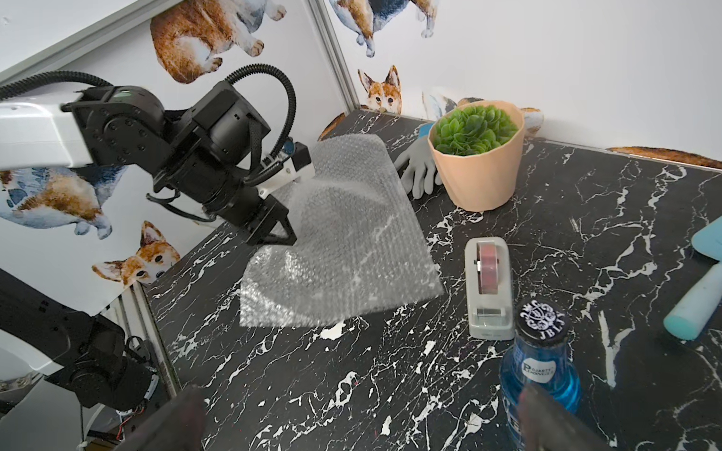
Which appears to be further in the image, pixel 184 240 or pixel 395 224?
pixel 184 240

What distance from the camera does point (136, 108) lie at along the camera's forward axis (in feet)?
0.965

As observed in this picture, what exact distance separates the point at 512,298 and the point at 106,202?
0.791m

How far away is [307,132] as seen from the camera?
92.2 cm

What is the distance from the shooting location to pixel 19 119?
0.899 ft

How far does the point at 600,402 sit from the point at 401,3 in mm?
727

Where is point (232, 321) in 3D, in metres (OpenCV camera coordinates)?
(-0.234, 0.163, 0.584)

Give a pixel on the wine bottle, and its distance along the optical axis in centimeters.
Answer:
(537, 366), 19.7 centimeters

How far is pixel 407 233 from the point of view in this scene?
22.45 inches

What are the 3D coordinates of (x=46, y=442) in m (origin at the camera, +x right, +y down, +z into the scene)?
(-0.537, 0.346, 0.547)

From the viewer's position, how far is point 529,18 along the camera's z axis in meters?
0.522

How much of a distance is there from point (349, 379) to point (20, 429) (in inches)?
25.83

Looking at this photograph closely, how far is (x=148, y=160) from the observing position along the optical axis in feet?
1.037

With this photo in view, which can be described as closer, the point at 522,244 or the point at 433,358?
the point at 433,358

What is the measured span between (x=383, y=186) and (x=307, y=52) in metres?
0.447

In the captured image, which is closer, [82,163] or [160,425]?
[160,425]

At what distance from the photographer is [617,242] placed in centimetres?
41.9

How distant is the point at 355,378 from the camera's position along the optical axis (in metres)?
0.428
